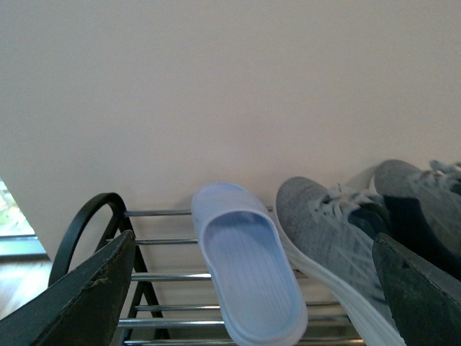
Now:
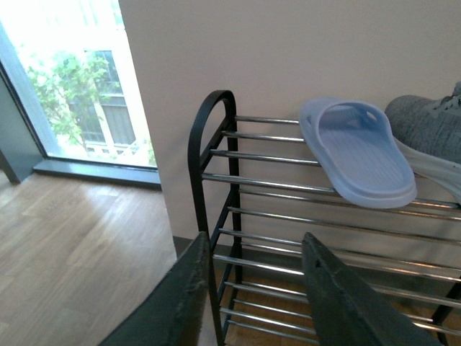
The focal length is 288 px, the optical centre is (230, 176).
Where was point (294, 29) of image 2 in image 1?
[172, 118]
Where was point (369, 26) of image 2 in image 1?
[248, 111]
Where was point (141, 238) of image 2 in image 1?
hidden
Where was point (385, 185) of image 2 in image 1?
[273, 319]
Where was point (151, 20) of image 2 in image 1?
[1, 116]
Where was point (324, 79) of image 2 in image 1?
[214, 162]
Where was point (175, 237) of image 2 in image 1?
hidden
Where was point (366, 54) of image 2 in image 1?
[251, 136]
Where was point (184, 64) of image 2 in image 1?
[55, 159]
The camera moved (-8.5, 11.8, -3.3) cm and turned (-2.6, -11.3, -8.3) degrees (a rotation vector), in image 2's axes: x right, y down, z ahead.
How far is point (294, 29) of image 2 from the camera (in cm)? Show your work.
Same point in image 1: (172, 118)
Lens distortion: small
Without the rotation = (172, 118) rotated by (2.6, 11.3, 8.3) degrees = (239, 102)
Disparity in y = 102 - 29 = 73 px
Pixels from centre = 102 - 176 = -74 px
Depth = (focal length × move down - pixels from centre × move ahead) / disparity = (288 × 11.8 - (-74) × (-3.3)) / 73 = (3398.4 - 244.2) / 73 = 3154.2 / 73 = 43.2 cm
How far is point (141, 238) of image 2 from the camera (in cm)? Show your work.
Same point in image 1: hidden, so can't triangulate
Depth ≈ 117.3 cm
